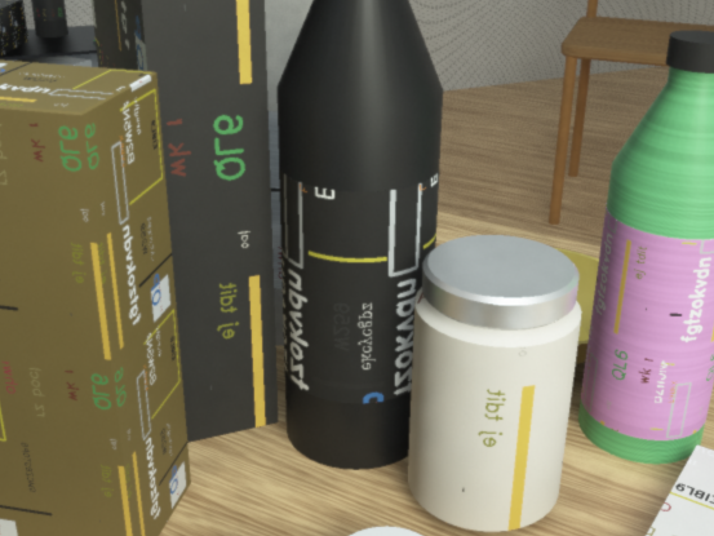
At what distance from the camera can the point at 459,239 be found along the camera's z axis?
42.3 centimetres

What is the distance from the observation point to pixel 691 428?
466mm

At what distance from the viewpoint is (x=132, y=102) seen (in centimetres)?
35.0

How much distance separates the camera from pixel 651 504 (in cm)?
44.3

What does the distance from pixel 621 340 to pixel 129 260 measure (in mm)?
240

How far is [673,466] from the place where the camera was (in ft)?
1.537

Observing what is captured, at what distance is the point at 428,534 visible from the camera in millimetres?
424

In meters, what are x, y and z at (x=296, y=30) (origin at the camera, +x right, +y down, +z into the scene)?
(-0.033, -0.128, 0.496)

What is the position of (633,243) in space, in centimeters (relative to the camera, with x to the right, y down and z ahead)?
(13.0, -1.2, 42.9)

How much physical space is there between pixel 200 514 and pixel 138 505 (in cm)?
4.7

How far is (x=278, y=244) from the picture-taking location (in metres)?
0.546

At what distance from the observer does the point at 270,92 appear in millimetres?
506

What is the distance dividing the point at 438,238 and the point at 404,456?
28.3 centimetres

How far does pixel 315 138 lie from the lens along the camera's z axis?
1.299 ft

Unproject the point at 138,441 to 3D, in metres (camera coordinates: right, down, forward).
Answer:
(-0.091, 0.072, 0.389)
